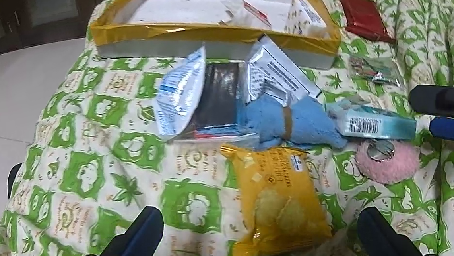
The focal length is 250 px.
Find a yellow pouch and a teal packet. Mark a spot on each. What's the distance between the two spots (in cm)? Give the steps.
Yellow pouch: at (285, 218), depth ≈ 14.4 cm
Teal packet: at (356, 119), depth ≈ 18.2 cm
Difference in the image plane ≈ 8.7 cm
Depth difference = 18.2 - 14.4 = 3.8 cm
Distance = √(difference in the image plane² + depth difference²) = √(8.7² + 3.8²) = 9.5 cm
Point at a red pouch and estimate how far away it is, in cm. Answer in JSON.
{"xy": [362, 14], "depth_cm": 36.8}
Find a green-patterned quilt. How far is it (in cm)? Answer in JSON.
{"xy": [97, 164], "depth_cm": 16.2}
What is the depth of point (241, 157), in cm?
16.6
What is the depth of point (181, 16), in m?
0.32
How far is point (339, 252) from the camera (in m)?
0.15
